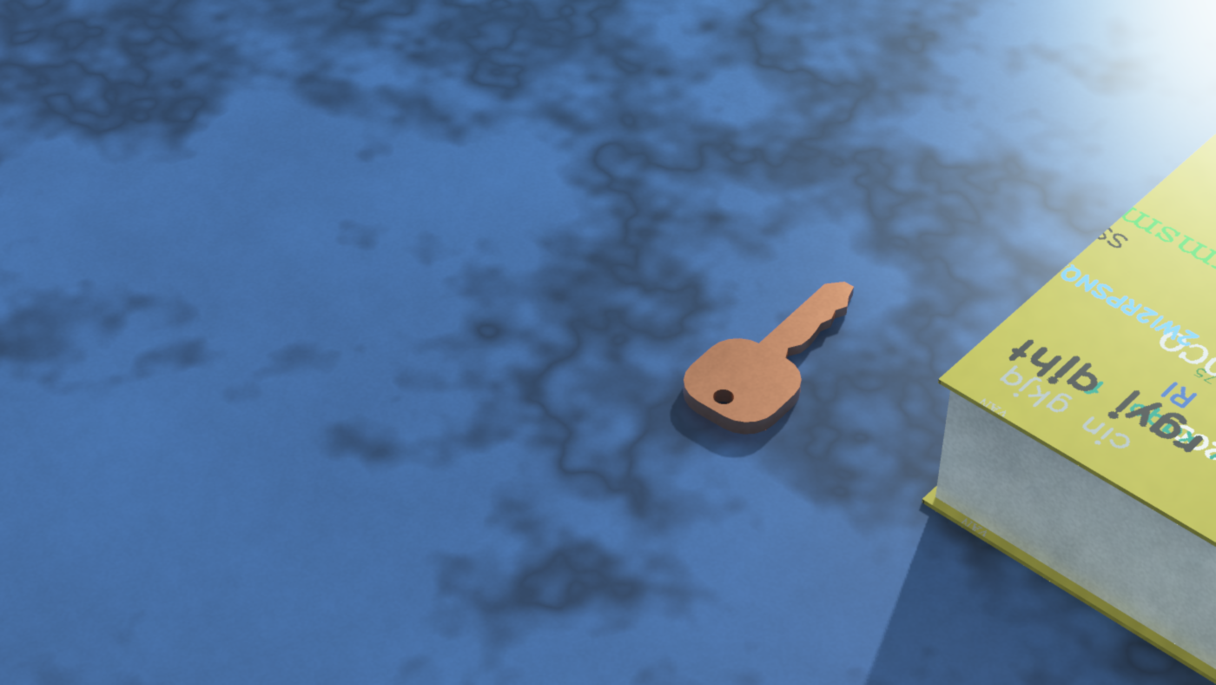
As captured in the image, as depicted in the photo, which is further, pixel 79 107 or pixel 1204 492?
pixel 79 107

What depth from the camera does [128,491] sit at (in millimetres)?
506

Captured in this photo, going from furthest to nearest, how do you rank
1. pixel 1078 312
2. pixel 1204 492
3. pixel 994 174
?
1. pixel 994 174
2. pixel 1078 312
3. pixel 1204 492

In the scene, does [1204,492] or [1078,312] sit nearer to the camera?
[1204,492]

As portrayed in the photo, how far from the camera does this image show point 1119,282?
1.647ft

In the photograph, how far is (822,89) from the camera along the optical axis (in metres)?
0.592

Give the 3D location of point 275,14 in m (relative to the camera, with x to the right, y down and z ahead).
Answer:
(-0.074, -0.073, 0.609)

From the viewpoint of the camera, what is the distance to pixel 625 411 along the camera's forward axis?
1.713 feet

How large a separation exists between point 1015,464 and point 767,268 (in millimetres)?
86

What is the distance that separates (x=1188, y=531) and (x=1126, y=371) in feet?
0.116

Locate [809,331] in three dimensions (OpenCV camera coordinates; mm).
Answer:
(39, -2, 534)

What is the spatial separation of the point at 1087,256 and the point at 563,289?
10.5cm

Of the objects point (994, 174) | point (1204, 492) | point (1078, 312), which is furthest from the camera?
point (994, 174)

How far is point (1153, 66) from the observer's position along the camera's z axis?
0.599 m

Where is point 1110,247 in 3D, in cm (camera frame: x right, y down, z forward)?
(9.3, -1.8, 50.9)

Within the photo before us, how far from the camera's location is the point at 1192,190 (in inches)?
20.49

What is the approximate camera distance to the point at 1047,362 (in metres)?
0.487

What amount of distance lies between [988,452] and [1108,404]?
0.023 metres

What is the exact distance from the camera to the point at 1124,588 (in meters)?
0.483

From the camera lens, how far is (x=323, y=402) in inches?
20.59

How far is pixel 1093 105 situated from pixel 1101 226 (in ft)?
0.128

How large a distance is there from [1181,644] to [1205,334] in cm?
5.6
